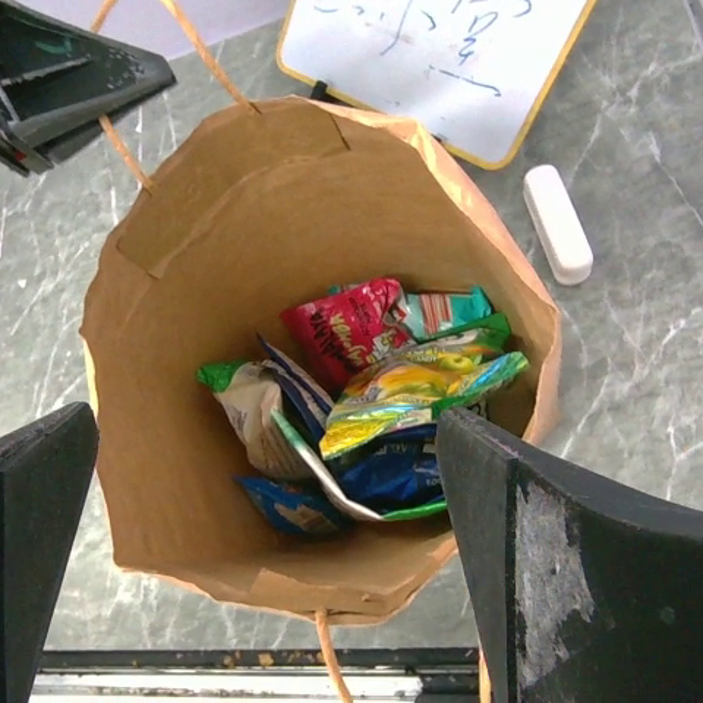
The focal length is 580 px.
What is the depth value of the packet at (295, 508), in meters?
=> 0.426 m
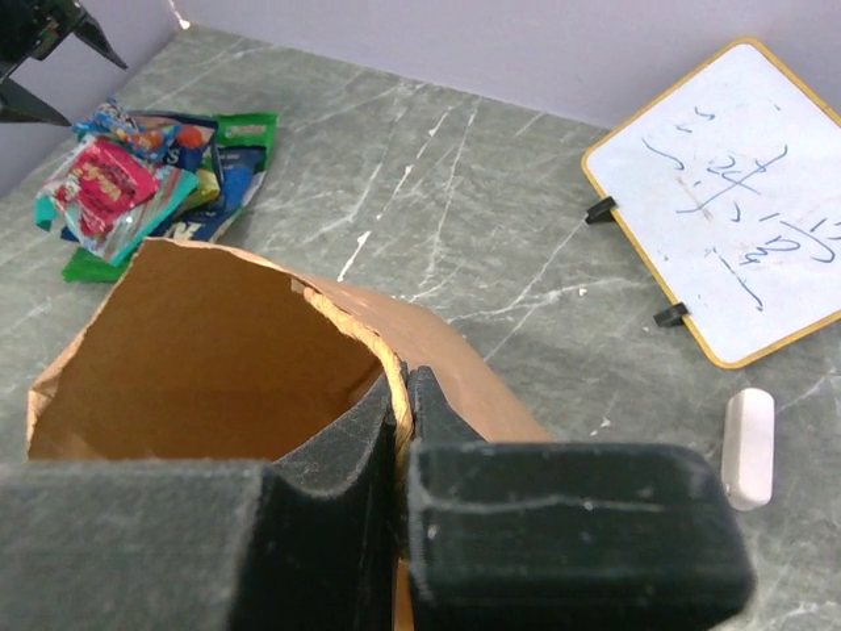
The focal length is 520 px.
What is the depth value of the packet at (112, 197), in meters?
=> 0.554 m
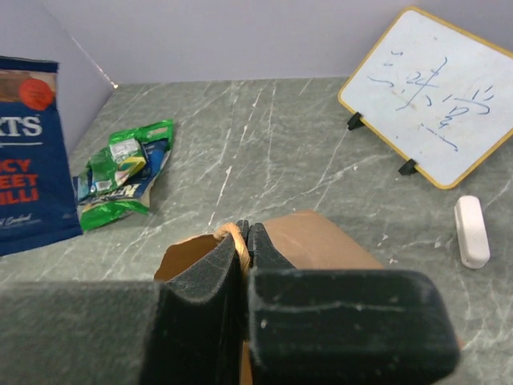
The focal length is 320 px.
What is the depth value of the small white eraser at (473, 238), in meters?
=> 0.444 m
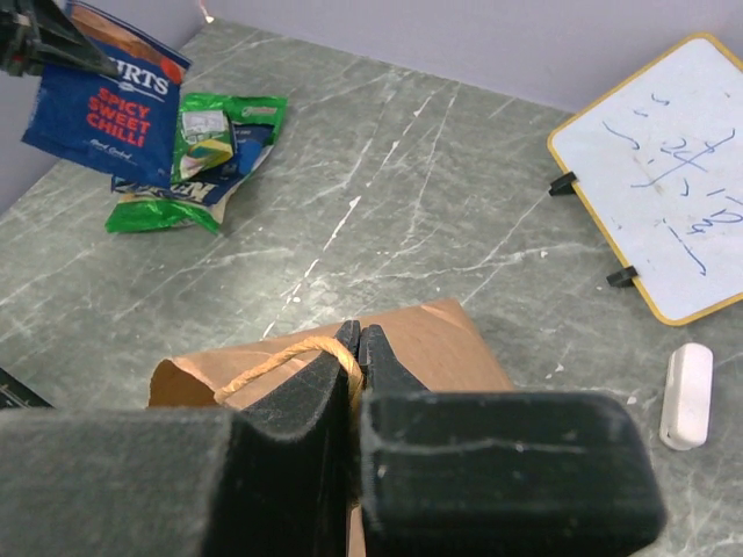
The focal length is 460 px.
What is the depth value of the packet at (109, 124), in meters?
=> 0.476 m
